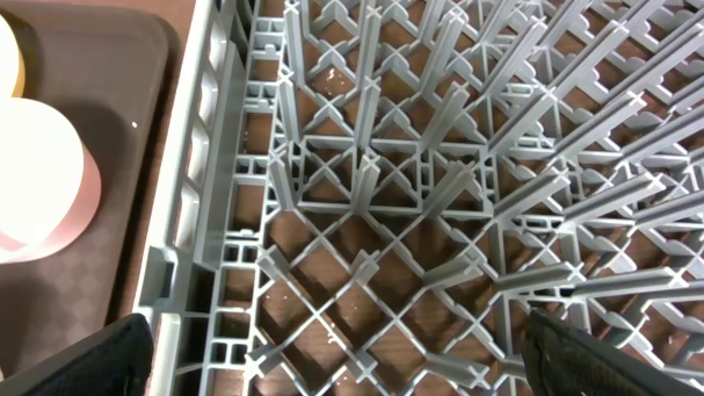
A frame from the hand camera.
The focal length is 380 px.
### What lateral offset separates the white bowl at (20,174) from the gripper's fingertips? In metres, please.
0.245 m left

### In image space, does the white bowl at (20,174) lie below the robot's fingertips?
no

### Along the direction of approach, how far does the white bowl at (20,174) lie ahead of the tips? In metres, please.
0.204 m

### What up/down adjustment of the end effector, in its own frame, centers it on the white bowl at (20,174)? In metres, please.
0.027 m down

